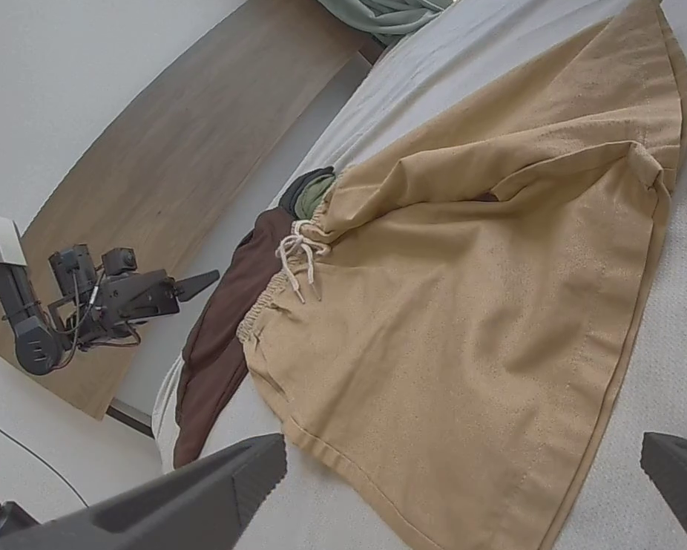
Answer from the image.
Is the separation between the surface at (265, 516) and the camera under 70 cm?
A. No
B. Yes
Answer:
B
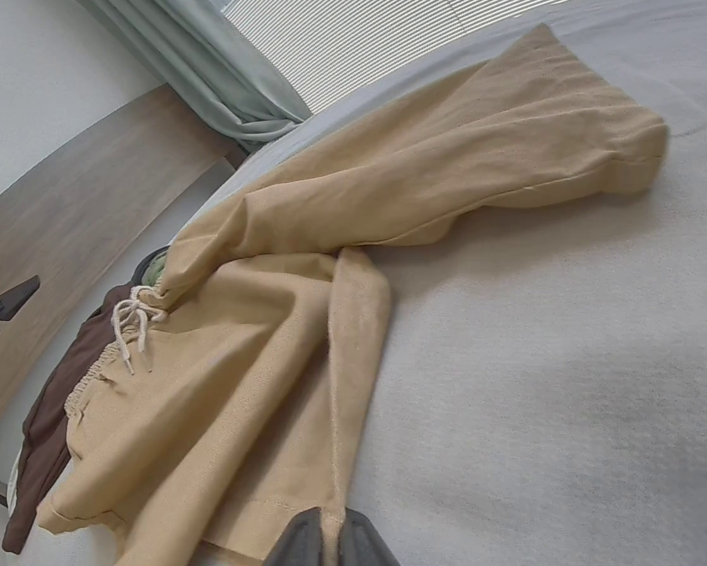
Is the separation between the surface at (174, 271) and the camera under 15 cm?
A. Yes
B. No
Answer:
B
